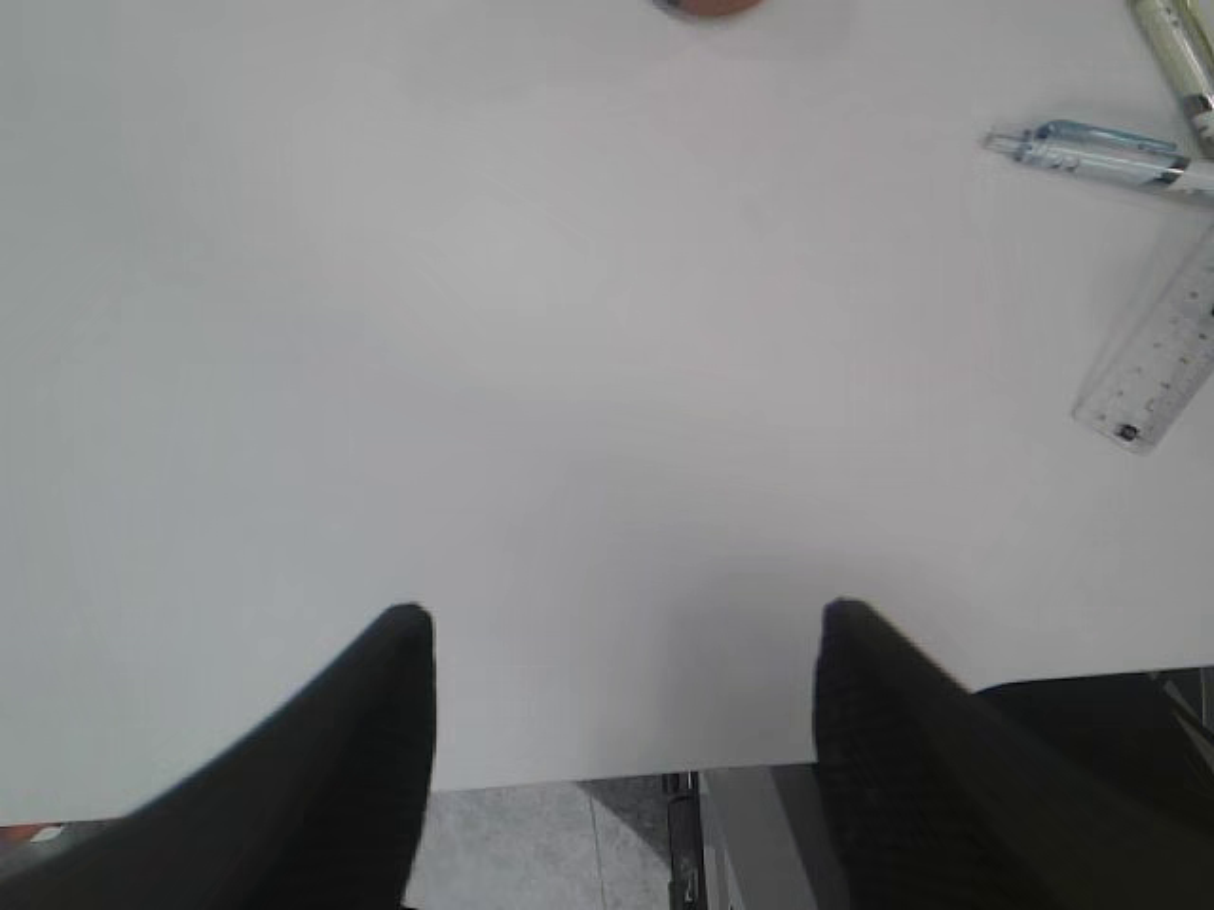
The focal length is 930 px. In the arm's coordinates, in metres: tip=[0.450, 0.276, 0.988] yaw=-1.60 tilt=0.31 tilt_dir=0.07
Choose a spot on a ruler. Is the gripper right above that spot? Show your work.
Ruler: pixel (1152, 378)
Going straight down, the gripper lands at: (634, 472)
Error right in the image ≈ 0.181 m
Error up in the image ≈ 0.037 m
Image right, in the arm's axes = (cos(yaw), sin(yaw)) = (cos(-1.60), sin(-1.60)) = (-0.029, -1.000)
Image up, in the arm's axes = (-sin(yaw), cos(yaw)) = (1.000, -0.029)
Move = error right · image right + error up · image up = 0.181 · (-0.029, -1.000) + 0.037 · (1.000, -0.029) = (0.032, -0.182) m
Target = tip + move = (0.450, 0.276) + (0.032, -0.182) = (0.482, 0.094) m
Distance to move = √(0.032² + (-0.182)²) = 0.185 m
Lined up (within 0.02 m)? 0.185 ≥ 0.02, so no
